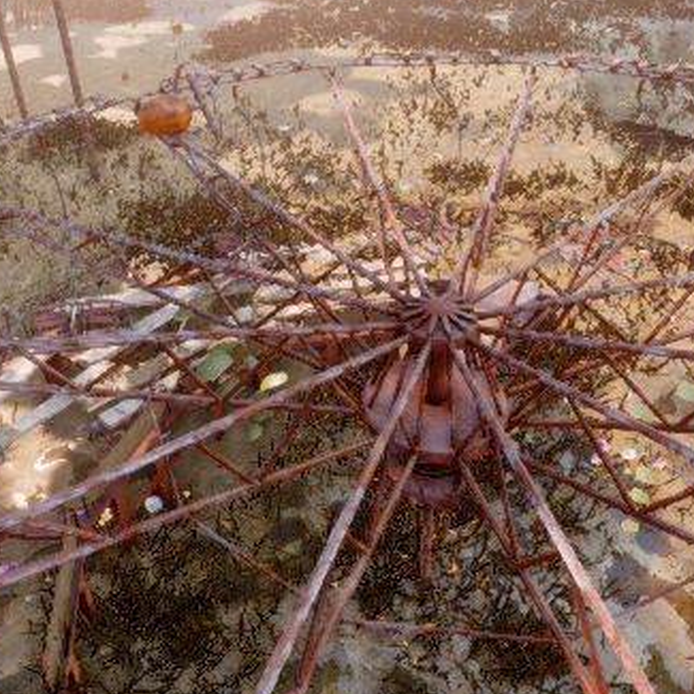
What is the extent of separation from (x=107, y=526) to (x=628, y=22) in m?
21.6

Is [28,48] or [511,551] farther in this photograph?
[28,48]

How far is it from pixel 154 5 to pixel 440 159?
20.9 m

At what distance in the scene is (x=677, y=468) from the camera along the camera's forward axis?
8426 millimetres

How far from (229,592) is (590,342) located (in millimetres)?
4770

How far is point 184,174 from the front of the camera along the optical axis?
46.4ft

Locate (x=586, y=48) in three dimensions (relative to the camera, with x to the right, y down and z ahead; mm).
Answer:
(7151, -9060, 19773)

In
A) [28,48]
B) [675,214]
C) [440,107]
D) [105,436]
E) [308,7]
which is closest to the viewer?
[105,436]

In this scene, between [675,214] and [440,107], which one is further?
[440,107]

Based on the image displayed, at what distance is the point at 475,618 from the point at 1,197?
11.8 metres

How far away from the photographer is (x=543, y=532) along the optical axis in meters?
7.67

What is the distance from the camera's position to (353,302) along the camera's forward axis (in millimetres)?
5214

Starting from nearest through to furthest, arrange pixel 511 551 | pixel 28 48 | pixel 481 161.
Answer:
pixel 511 551
pixel 481 161
pixel 28 48

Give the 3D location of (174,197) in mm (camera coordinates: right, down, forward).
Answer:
(-3431, -3011, 13010)

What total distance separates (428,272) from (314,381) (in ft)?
24.3

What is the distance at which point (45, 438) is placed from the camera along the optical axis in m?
9.66

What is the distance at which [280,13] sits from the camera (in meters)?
24.9

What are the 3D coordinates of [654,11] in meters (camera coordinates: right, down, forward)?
(11.21, -12.36, 24.02)

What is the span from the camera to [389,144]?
1590 centimetres

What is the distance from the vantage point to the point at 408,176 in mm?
14874

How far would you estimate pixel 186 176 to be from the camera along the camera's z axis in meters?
13.8

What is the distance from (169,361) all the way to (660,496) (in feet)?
19.6

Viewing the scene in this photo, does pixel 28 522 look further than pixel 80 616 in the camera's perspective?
No
